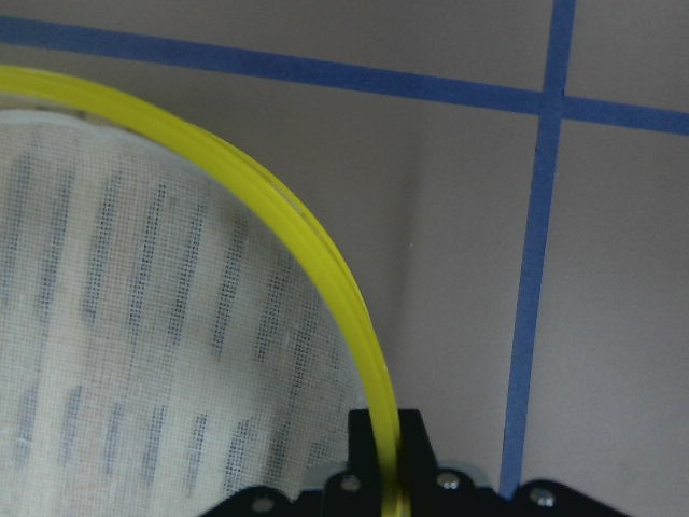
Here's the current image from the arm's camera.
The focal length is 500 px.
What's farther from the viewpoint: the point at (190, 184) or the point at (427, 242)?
The point at (427, 242)
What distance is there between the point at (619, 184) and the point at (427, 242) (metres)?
0.089 m
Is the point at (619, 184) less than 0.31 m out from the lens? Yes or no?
Yes
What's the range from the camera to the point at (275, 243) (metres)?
0.178 m
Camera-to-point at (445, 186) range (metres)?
0.209 m
